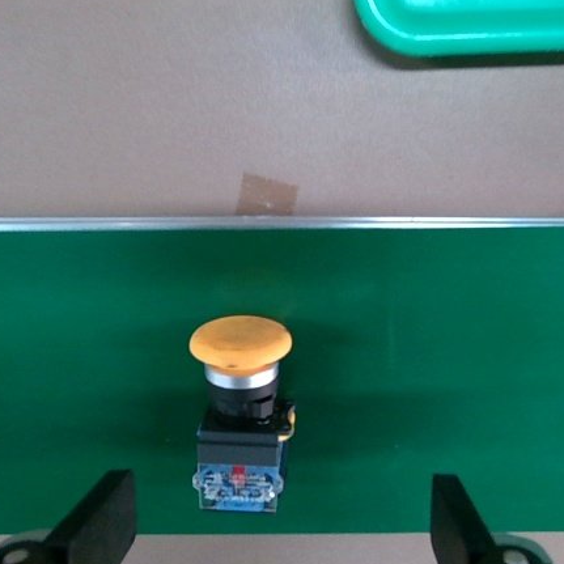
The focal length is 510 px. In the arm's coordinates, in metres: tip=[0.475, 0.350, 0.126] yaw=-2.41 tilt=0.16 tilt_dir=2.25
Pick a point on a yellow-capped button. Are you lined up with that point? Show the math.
Yellow-capped button: at (238, 412)
Where the gripper would land: (293, 425)
Error right in the image ≈ -0.022 m
Error up in the image ≈ 0.009 m
Image right, in the arm's axes = (cos(yaw), sin(yaw)) = (cos(-2.41), sin(-2.41)) = (-0.744, -0.668)
Image up, in the arm's axes = (-sin(yaw), cos(yaw)) = (0.668, -0.744)
Move = error right × image right + error up × image up = -0.022 × (-0.744, -0.668) + 0.009 × (0.668, -0.744) = (0.022, 0.008) m
Target = tip + move = (0.475, 0.350) + (0.022, 0.008) = (0.497, 0.358) m
Length of the move = √(0.022² + 0.008²) = 0.023 m
Lined up (within 0.02 m)? 0.023 ≥ 0.02, so no
